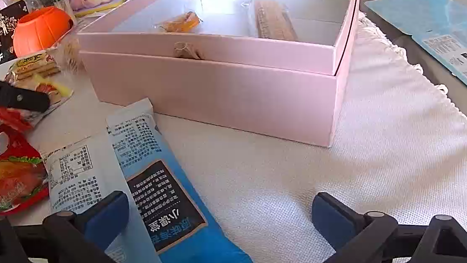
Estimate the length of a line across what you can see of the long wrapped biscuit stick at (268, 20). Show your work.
True size ≈ 3.0 cm
Edge pixels: (255, 23), (288, 16)
Size in pixels = √((288 - 255)² + (23 - 16)²) = 34 px
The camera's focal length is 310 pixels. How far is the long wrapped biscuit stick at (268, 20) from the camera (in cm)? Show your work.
Distance = focal length × true size / size in pixels = 310 × 3.0 / 34 = 27.4 cm
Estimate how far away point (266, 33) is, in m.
0.246
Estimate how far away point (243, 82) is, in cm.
17.8
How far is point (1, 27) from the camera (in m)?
0.602
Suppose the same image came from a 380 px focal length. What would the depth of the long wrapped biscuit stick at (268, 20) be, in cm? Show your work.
Distance = focal length × true size / size in pixels = 380 × 3.0 / 34 = 33.5 cm
